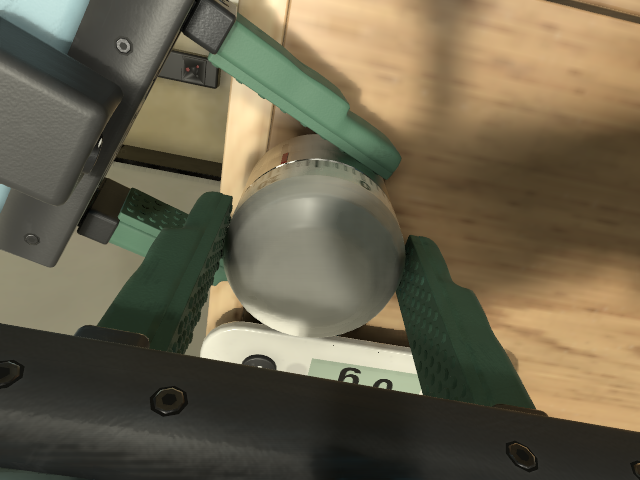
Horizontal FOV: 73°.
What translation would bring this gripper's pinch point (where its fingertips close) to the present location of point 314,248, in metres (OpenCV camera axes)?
(-0.001, 0.003, -0.021)

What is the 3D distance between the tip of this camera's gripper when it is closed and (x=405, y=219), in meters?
0.06

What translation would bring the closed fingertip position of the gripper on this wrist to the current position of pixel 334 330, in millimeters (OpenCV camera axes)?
(6, 32, -2)

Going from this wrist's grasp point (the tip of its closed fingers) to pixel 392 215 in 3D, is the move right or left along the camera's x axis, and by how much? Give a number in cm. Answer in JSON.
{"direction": "right", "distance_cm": 2.4}

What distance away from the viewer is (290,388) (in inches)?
2.47

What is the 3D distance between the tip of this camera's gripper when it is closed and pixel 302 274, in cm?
2.0

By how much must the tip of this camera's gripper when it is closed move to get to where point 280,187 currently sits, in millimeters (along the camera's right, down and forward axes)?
(-11, -16, -22)

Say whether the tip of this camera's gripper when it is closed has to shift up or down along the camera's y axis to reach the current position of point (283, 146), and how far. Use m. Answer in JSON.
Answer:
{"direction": "up", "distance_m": 0.036}

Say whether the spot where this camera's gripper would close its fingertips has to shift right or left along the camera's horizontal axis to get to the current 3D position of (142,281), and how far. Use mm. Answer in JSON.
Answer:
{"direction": "left", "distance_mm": 38}

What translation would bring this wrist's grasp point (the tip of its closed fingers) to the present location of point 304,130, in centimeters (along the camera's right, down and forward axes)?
(-0.5, -4.5, 2.4)

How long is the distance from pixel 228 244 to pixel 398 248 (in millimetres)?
55

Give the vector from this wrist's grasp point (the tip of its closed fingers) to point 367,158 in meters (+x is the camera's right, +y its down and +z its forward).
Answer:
(0.018, -0.029, 0.002)

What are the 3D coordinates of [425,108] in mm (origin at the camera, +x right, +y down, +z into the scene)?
(42, -53, 172)

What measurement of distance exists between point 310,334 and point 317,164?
5.9 centimetres

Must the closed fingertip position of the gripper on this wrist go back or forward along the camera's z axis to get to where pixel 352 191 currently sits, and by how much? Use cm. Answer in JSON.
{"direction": "back", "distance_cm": 2.2}

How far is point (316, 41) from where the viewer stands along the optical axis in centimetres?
16.0

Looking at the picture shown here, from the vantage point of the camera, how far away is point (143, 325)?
3.27 inches

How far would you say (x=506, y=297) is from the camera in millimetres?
218

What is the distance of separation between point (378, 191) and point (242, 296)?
0.189ft

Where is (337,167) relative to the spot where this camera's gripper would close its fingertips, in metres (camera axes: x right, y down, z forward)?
(0.007, -0.024, -0.011)
